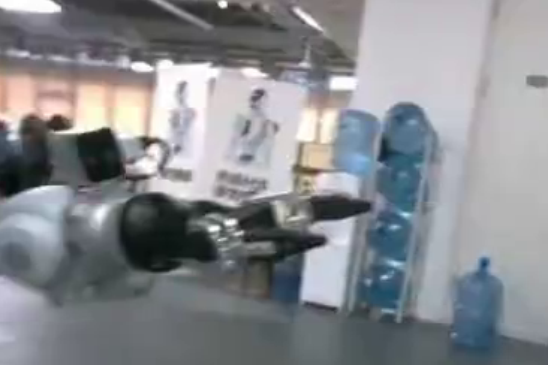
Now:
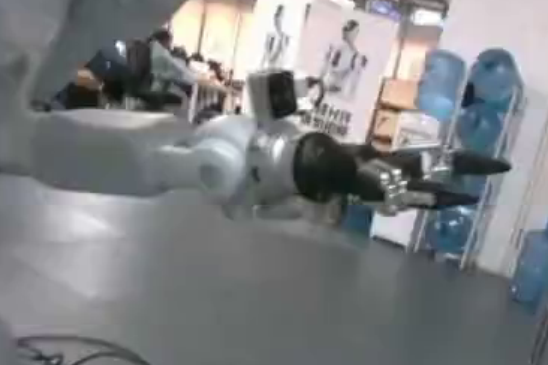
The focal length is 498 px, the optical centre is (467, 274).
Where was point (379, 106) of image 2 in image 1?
[300, 171]
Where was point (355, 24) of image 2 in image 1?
[262, 93]
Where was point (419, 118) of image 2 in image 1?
[339, 178]
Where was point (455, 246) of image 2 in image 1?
[390, 300]
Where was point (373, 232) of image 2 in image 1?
[303, 298]
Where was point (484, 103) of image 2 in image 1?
[400, 156]
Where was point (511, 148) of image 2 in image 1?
[434, 196]
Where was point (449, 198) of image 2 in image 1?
[292, 244]
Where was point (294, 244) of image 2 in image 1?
[216, 321]
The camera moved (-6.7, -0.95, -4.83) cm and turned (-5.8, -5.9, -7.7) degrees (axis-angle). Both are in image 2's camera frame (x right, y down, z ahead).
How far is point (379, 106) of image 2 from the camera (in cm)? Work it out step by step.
Same point in image 1: (300, 171)
Lens distortion: small
Without the rotation = (300, 171) rotated by (5.8, 5.9, 7.7) degrees = (370, 103)
Parallax in x = 370 - 379 = -9 px, too small to triangulate
Depth by eye ≈ 292.1 cm
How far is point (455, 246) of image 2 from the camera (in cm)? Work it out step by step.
Same point in image 1: (390, 300)
Lens distortion: small
Without the rotation = (390, 300) rotated by (5.8, 5.9, 7.7) degrees = (442, 243)
Parallax in x = 442 - 455 = -13 px
Pixels from centre = 442 - 467 = -25 px
Depth = (focal length * move right - pixels from centre * move ahead) / parallax = (498 * (-6.7) - (-25) * (-4.83)) / (-13) = (-3336.6 - 120.75) / (-13) = -3457.35 / (-13) = 265.9 cm
